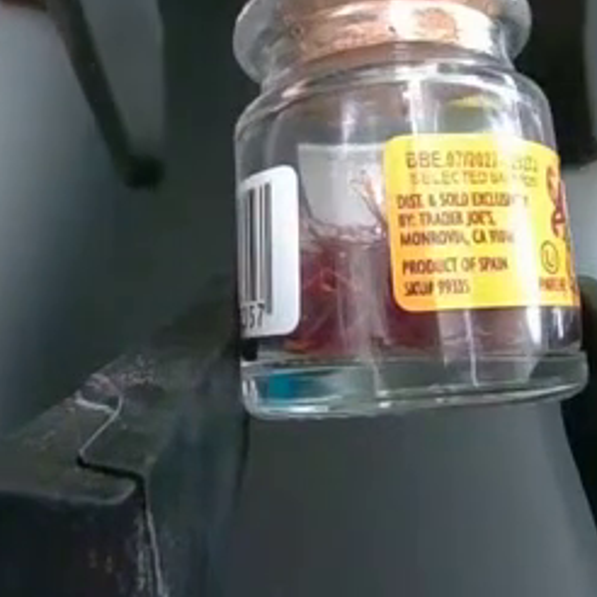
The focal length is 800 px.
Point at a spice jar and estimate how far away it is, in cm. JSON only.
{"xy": [408, 290], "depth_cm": 8.0}
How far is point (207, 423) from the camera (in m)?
0.078
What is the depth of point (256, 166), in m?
0.091
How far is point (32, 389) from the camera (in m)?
0.236
